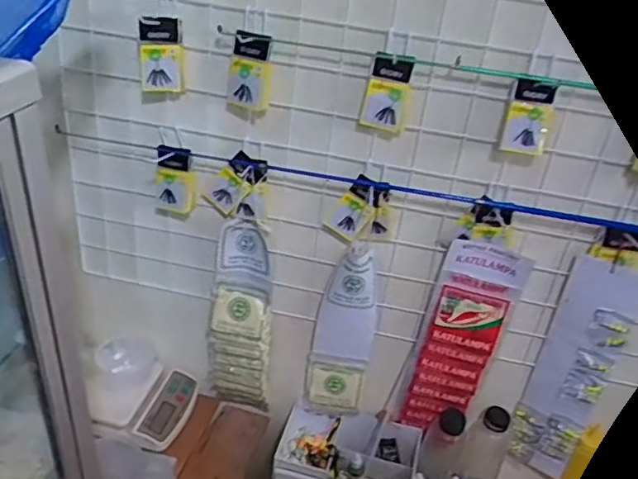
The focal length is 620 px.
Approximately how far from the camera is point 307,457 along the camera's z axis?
100.0 cm

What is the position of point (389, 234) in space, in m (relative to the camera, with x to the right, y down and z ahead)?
(0.100, -0.008, 0.883)

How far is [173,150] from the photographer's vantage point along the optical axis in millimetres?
868

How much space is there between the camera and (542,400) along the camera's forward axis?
3.096 feet

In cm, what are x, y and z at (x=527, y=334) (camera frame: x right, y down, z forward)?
(30.7, 13.9, 91.5)

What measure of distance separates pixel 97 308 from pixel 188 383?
0.664 feet

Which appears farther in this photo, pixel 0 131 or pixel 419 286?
pixel 419 286

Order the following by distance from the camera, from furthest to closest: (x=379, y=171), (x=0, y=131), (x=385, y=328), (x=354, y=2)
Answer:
(x=385, y=328)
(x=379, y=171)
(x=354, y=2)
(x=0, y=131)

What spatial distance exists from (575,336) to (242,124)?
540 mm

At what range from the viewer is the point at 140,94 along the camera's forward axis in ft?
2.78

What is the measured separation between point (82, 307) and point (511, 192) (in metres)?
0.72

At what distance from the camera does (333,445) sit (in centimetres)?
102.7

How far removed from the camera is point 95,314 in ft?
3.49

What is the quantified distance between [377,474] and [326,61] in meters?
0.67

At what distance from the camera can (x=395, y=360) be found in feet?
3.24

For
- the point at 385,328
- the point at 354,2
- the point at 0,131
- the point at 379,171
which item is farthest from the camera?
the point at 385,328

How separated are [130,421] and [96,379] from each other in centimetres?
8.8

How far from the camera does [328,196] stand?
85.9 centimetres

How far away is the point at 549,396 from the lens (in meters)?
0.91

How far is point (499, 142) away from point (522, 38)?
122 millimetres

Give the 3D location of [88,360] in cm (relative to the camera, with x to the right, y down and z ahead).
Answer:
(-37.5, 19.6, 100.8)

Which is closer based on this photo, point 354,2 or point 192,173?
point 354,2

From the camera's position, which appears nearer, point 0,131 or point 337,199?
point 0,131
